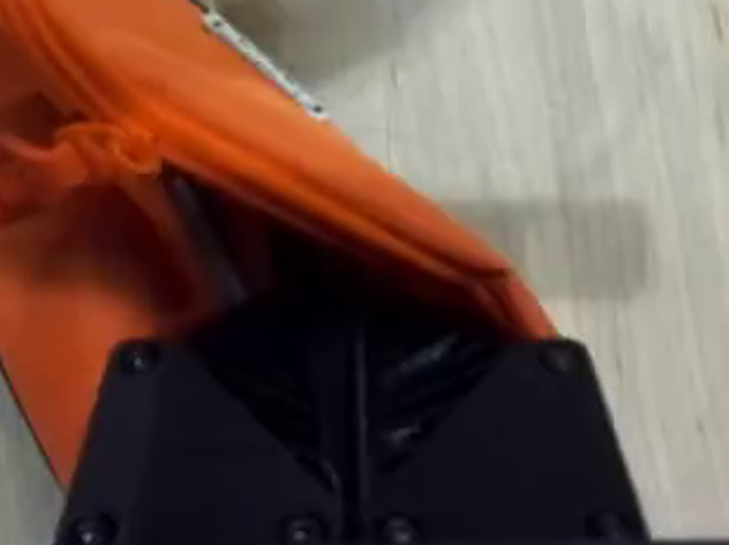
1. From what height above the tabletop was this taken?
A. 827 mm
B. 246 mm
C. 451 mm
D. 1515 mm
B
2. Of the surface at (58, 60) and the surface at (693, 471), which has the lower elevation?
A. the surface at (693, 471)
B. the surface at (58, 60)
A
